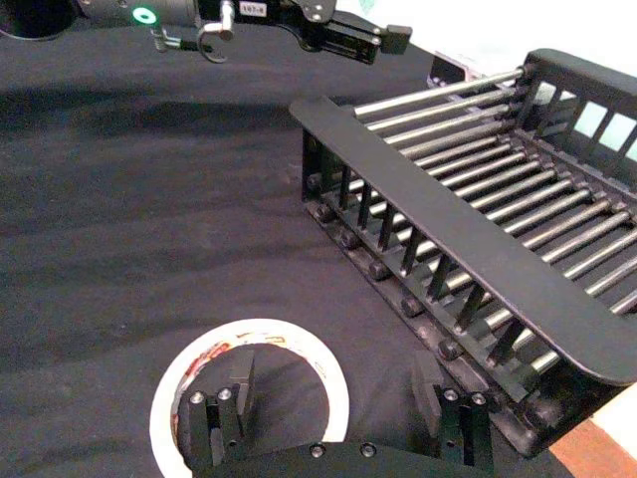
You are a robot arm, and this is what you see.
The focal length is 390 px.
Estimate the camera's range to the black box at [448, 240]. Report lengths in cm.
15.9 cm
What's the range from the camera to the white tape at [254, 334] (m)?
0.216 m
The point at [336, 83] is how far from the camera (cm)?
48.8 cm
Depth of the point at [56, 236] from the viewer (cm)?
27.7 cm
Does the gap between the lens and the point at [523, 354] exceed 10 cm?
yes
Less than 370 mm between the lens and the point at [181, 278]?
yes
